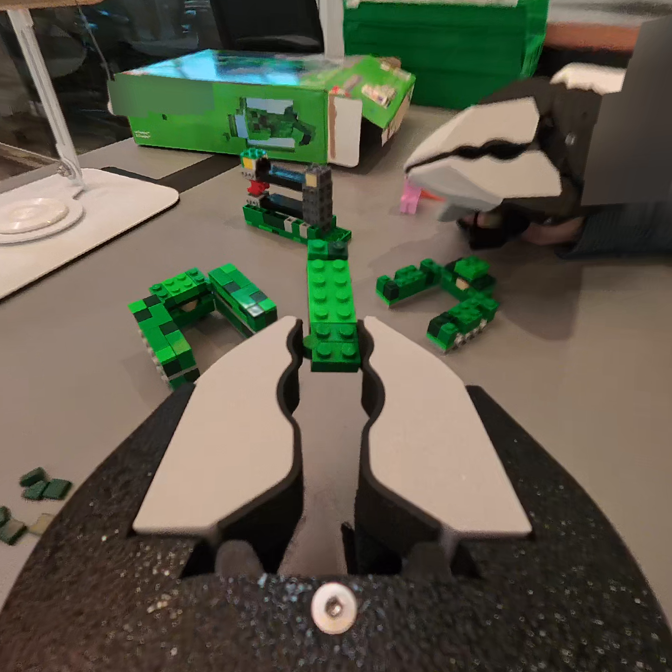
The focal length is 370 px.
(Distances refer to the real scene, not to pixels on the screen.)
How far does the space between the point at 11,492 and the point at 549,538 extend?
213 mm

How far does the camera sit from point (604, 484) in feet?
0.573

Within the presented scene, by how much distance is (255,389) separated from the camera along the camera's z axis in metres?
0.093

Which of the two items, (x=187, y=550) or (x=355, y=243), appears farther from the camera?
(x=355, y=243)

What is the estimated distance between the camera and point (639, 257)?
316mm

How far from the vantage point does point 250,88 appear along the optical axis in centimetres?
41.4

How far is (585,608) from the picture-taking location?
0.173 ft

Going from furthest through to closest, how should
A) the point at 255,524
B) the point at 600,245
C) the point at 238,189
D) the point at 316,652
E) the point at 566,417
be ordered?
the point at 238,189 → the point at 600,245 → the point at 566,417 → the point at 255,524 → the point at 316,652

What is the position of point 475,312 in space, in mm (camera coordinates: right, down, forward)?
(86, -14, 233)

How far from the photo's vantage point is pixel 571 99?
9.48 inches

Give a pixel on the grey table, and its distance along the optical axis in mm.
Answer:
[559,432], 194 mm

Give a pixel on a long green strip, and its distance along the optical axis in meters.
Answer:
(330, 293), 0.138 meters

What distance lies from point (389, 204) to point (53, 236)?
0.305 metres

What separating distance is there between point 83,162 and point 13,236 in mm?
198

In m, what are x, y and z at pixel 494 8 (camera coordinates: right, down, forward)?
(0.211, -0.436, 0.520)

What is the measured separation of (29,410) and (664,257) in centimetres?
46.3

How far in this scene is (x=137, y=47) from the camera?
108.43 inches

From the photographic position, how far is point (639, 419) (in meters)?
0.202

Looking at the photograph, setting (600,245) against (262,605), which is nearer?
(262,605)
